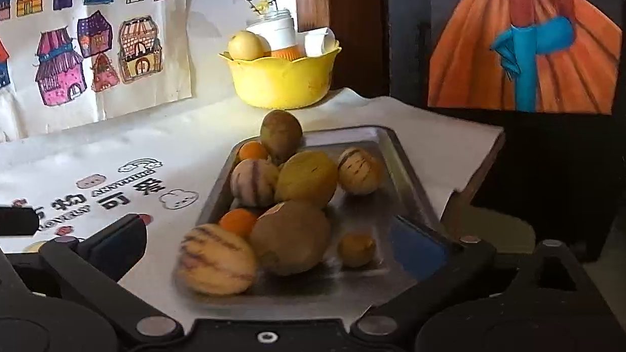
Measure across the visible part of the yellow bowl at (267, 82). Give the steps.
Physical span ≈ 16.6 cm
Edge pixels: (233, 82), (331, 75)
Span in the image = √((331 - 233)² + (82 - 75)²) = 98 px
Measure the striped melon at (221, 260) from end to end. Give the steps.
Physical span ≈ 5.1 cm
Edge pixels: (179, 254), (256, 266)
Span in the image = √((256 - 179)² + (266 - 254)²) = 78 px
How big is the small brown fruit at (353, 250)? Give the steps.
Physical span ≈ 2.8 cm
Edge pixels: (337, 250), (376, 250)
Span in the image = 376 - 337 = 39 px
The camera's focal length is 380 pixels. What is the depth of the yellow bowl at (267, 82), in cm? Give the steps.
Depth = focal length × physical span / span in the image = 380 × 16.6 / 98 = 64.4 cm
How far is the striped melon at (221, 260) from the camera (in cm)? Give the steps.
Depth = focal length × physical span / span in the image = 380 × 5.1 / 78 = 24.8 cm
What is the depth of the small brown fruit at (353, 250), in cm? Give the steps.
Depth = focal length × physical span / span in the image = 380 × 2.8 / 39 = 27.3 cm
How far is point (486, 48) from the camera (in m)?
0.80
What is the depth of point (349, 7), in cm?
74.3
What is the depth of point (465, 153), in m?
0.43
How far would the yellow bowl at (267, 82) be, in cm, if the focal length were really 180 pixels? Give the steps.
Depth = focal length × physical span / span in the image = 180 × 16.6 / 98 = 30.5 cm
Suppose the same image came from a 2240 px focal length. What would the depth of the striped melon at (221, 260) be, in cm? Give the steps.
Depth = focal length × physical span / span in the image = 2240 × 5.1 / 78 = 146.5 cm
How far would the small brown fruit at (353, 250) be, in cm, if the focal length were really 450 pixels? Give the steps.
Depth = focal length × physical span / span in the image = 450 × 2.8 / 39 = 32.3 cm
